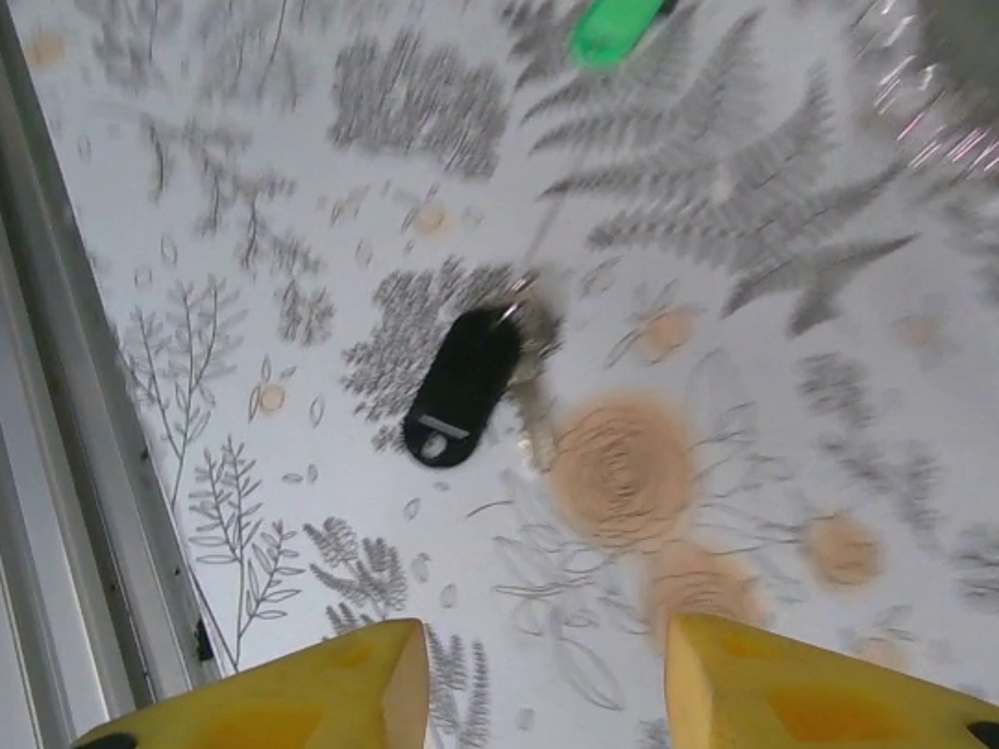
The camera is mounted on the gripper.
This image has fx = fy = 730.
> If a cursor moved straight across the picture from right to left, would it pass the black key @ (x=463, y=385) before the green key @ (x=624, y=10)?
No.
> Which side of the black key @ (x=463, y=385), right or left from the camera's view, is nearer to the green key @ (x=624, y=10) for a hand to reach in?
Right.
